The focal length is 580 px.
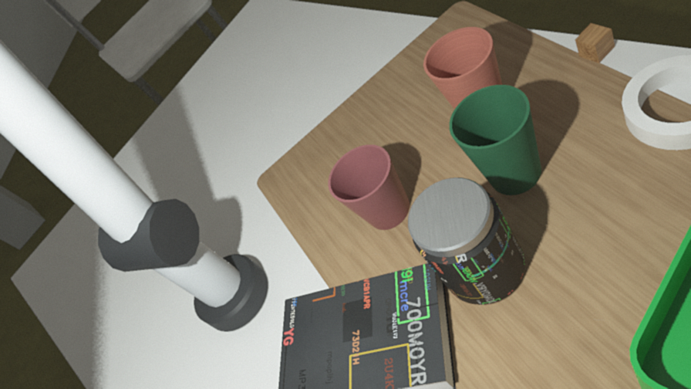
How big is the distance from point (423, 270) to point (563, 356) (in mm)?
159

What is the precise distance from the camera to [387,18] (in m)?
0.95

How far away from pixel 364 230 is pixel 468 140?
176 mm

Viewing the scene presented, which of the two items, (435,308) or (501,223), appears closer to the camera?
(501,223)

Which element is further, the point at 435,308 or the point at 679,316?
the point at 435,308

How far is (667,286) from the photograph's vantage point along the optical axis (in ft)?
1.57

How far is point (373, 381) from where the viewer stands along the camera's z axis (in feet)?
1.87

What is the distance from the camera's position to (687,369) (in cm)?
47.1

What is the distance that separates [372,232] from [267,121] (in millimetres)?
332

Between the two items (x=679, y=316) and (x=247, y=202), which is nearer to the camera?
(x=679, y=316)

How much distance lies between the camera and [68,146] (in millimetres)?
543

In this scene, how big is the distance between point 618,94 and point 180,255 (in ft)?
1.70

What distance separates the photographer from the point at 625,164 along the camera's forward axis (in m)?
0.60

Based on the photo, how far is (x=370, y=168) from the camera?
0.71m

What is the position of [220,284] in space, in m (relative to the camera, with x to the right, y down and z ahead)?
(-0.151, 0.108, 0.699)

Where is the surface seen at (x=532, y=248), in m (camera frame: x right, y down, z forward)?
(0.193, 0.055, 0.599)

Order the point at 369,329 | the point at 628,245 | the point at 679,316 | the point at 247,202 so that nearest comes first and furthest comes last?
1. the point at 679,316
2. the point at 628,245
3. the point at 369,329
4. the point at 247,202

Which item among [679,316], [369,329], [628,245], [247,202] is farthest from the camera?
[247,202]

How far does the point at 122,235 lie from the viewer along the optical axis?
606 millimetres

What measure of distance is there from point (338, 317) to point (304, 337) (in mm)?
45

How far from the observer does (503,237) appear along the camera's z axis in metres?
0.53

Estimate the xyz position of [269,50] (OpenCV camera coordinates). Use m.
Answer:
(-0.140, -0.266, 1.072)

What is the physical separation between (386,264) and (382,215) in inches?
2.25
